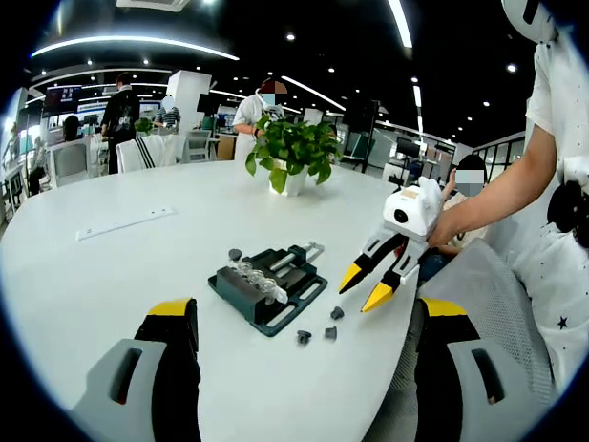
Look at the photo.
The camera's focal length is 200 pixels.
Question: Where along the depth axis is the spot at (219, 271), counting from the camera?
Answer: From the lens, the spot at (219, 271) is about 25.5 centimeters away.

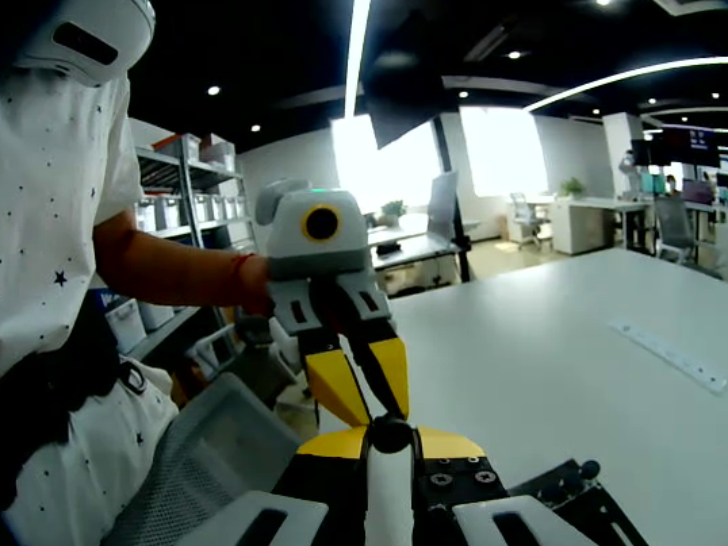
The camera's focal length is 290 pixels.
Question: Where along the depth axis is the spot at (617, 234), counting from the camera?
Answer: From the lens, the spot at (617, 234) is about 303.4 centimeters away.

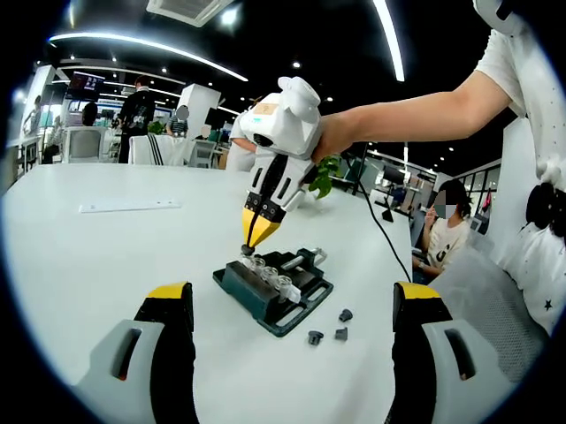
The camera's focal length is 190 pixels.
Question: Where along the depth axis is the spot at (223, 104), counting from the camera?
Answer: From the lens, the spot at (223, 104) is about 537.9 centimeters away.

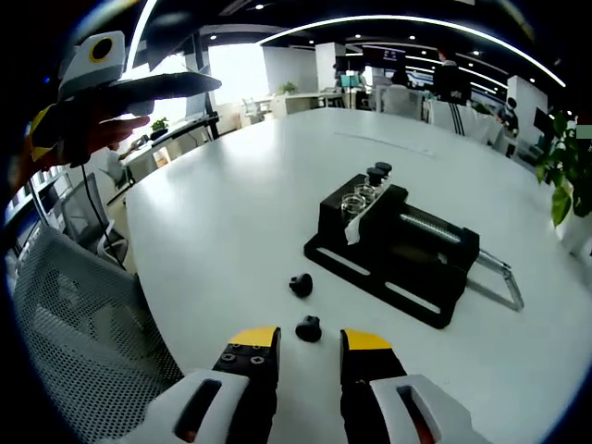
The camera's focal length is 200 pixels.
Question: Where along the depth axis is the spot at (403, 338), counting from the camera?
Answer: From the lens, the spot at (403, 338) is about 11.9 centimeters away.

